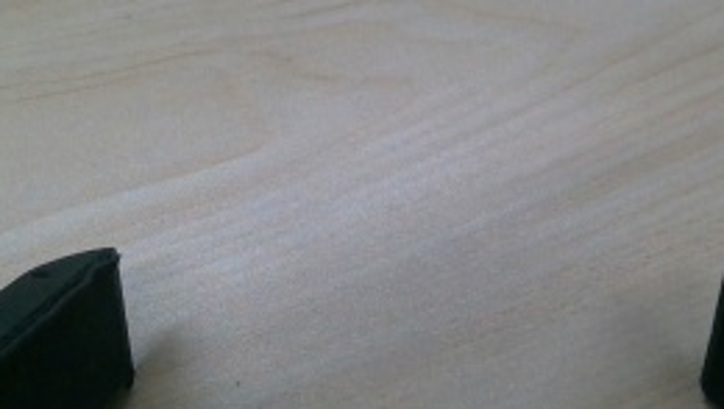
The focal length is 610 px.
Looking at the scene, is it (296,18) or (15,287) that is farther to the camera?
(296,18)

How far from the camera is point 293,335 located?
0.335ft

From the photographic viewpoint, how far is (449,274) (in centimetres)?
10.8

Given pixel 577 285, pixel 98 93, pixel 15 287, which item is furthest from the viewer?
pixel 98 93

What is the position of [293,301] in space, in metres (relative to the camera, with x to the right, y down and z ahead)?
(-0.012, 0.017, 0.105)

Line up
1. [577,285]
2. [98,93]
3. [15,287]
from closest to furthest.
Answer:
1. [15,287]
2. [577,285]
3. [98,93]

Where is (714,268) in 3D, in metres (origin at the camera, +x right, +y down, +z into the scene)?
(0.064, 0.012, 0.108)

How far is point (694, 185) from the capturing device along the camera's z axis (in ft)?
0.382

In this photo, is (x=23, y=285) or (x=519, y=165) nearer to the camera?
(x=23, y=285)

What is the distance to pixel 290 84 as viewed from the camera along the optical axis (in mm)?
128

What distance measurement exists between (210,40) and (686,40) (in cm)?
10.4

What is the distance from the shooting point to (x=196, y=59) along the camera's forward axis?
131 mm

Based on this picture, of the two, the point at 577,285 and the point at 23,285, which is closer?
the point at 23,285

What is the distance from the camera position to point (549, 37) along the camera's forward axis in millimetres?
135

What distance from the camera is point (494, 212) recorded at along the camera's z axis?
4.47 inches

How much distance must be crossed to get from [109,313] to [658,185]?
0.100m

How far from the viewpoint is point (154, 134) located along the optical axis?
0.122 metres

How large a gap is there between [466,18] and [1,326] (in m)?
0.110

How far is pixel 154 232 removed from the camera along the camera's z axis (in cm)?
11.2

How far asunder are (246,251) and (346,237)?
0.72 inches

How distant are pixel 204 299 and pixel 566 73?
0.087 meters

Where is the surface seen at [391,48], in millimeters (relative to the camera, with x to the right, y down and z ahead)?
(6, -33, 133)

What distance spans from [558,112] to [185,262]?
7.9cm
